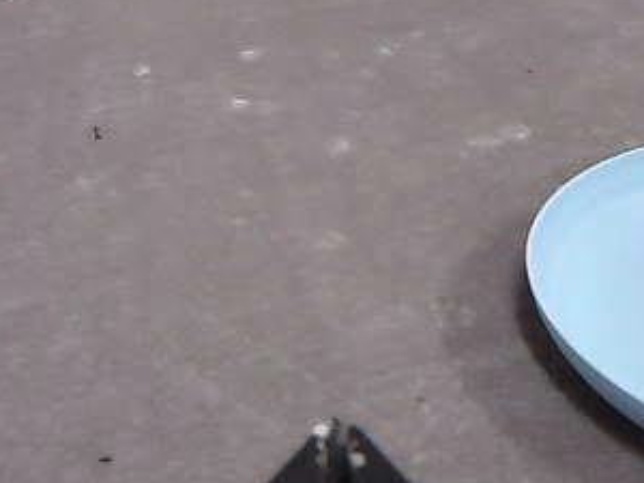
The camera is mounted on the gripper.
From the lens, the surface at (x=548, y=393) is about 31.0 cm away.
From the lens, the surface at (x=565, y=48) is about 55.8 cm away.
From the lens, the surface at (x=402, y=299) is about 36.0 cm away.
From the lens, the surface at (x=67, y=445) is about 30.6 cm away.
From the lens, the surface at (x=460, y=179) is about 43.5 cm away.
From the lens, the surface at (x=170, y=11) is about 65.7 cm away.
